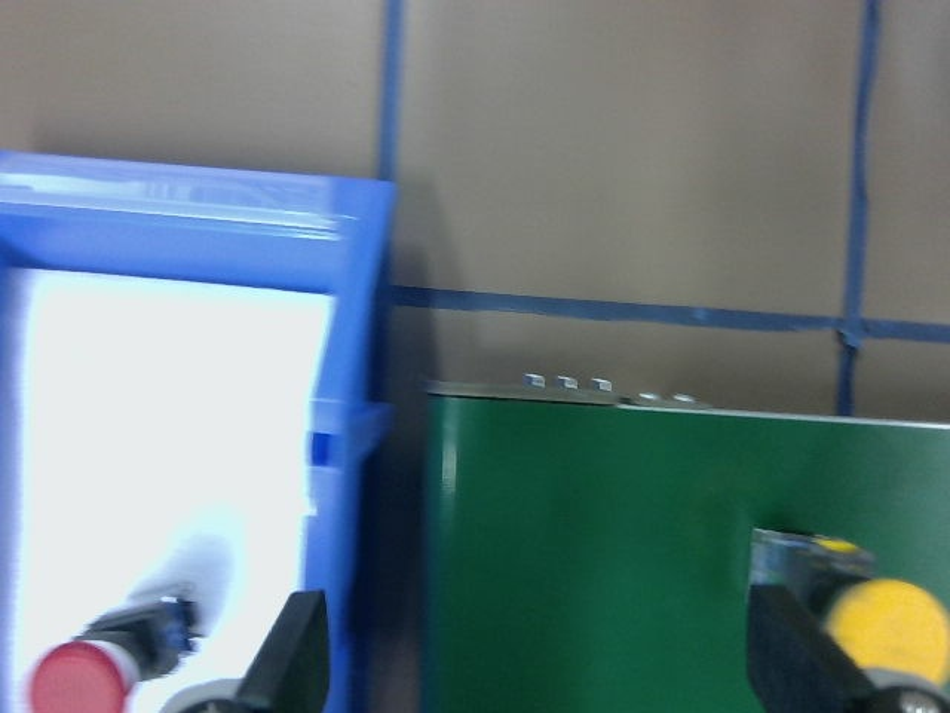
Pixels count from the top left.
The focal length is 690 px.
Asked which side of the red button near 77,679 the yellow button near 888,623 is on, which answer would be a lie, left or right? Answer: left
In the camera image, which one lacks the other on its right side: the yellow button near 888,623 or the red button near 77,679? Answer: the yellow button
